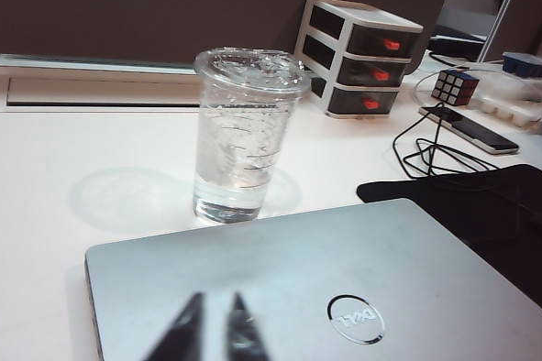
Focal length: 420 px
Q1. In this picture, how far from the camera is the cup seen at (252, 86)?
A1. 307 mm

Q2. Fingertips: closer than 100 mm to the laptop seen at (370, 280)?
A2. No

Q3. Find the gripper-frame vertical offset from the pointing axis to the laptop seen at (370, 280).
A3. Down 173 mm

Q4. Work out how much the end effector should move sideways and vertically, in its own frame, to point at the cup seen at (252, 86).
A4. Right 2 mm, down 34 mm

